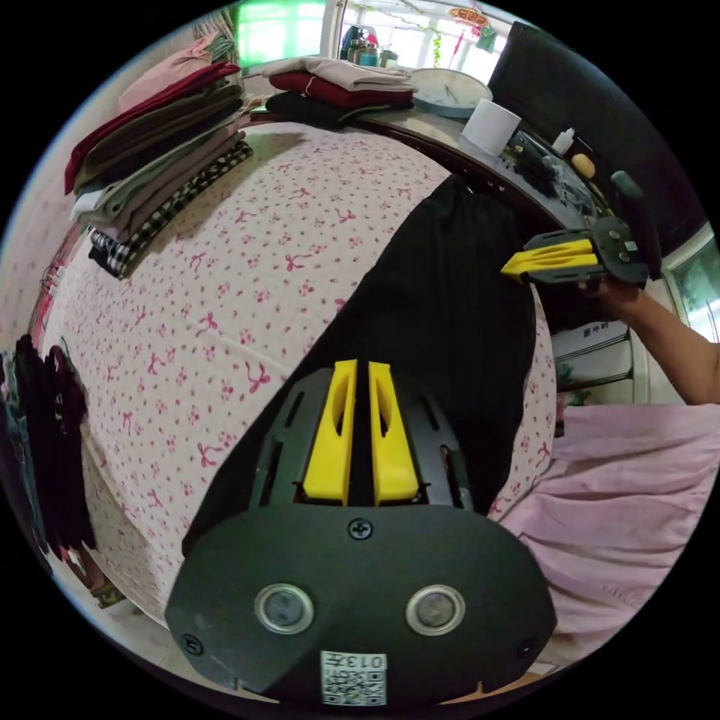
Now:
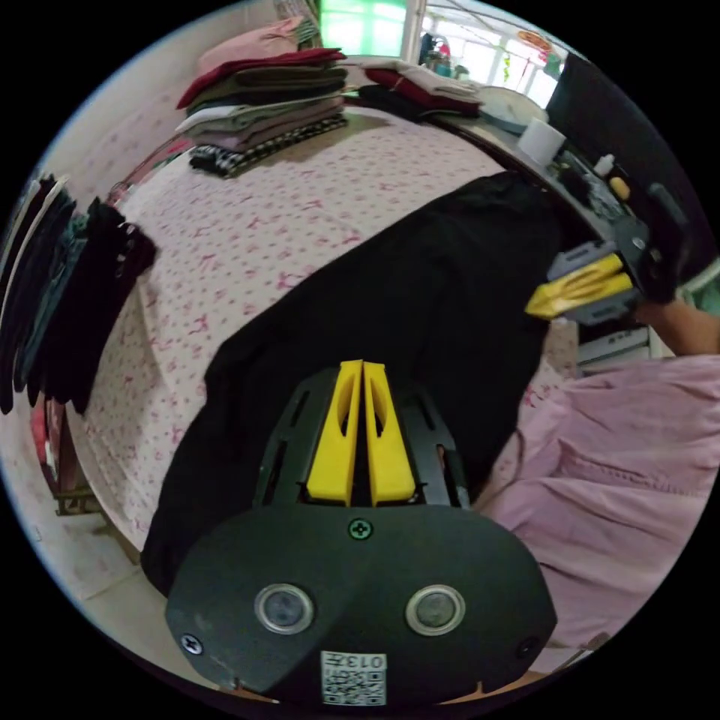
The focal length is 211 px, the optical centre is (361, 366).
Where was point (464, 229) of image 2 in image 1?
[406, 317]
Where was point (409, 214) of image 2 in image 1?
[326, 313]
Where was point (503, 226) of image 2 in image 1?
[460, 283]
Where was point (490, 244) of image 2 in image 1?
[444, 329]
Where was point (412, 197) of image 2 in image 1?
[330, 272]
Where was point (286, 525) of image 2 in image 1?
on the gripper
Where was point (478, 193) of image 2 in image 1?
[421, 232]
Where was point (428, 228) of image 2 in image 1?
[354, 336]
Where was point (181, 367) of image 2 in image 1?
[158, 534]
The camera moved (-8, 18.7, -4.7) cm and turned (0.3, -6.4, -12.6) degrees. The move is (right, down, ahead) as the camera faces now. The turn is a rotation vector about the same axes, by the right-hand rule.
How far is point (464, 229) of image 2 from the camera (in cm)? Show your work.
In image 1: (406, 317)
Lens distortion: too large to triangulate
Depth ≈ 28.7 cm
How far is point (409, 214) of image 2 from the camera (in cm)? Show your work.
In image 1: (326, 313)
Lens distortion: too large to triangulate
Depth ≈ 29.7 cm
